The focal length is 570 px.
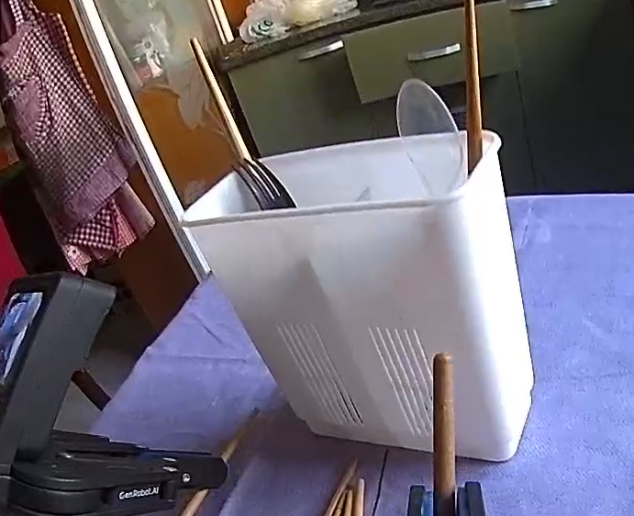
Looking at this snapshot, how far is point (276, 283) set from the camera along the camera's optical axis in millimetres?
254

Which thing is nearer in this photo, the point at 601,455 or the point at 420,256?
the point at 420,256

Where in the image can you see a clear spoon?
[427,128]

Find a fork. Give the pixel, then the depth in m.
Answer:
[266,183], 0.294 m

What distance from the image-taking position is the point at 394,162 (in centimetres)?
25.6

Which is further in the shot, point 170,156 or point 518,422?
point 170,156

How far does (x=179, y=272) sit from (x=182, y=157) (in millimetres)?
299

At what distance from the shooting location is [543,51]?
1.52 m

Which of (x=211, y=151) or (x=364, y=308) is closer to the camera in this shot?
(x=364, y=308)

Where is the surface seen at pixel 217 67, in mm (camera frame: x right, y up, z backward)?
(-335, 616, -1741)

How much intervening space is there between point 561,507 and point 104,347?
216.0 cm

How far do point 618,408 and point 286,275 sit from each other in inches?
7.34

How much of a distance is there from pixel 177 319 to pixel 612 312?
379mm

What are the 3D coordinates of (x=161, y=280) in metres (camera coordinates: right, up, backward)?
(-0.433, -0.049, -1.528)

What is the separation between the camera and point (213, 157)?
1.62 metres

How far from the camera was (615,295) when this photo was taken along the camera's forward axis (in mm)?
337

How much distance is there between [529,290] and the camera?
1.224 feet

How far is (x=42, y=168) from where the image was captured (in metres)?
1.25

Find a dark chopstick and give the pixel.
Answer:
[442,426]

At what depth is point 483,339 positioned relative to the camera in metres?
0.22
